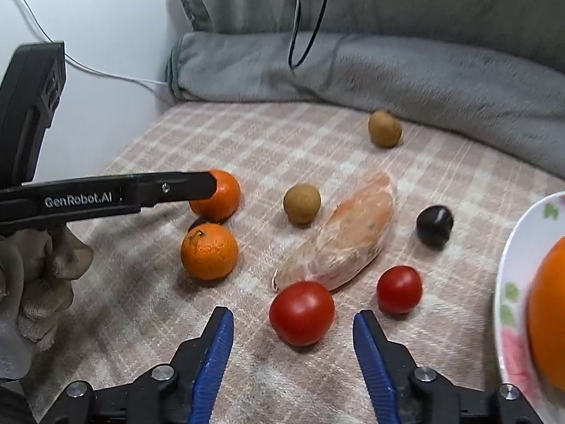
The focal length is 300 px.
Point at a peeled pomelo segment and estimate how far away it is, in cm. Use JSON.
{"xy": [349, 241], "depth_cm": 15.5}
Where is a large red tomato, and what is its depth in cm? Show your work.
Pixel: (303, 309)
Edge pixels: (279, 336), (326, 289)
Apparent size = sqrt((326 - 279)**2 + (336 - 289)**2) = 66 px
Real size ~ 3.2 cm
Depth = focal length * real size / apparent size = 300 * 3.2 / 66 = 14.5 cm
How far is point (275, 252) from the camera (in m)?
0.195
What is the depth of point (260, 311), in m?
0.169
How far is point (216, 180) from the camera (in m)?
0.193
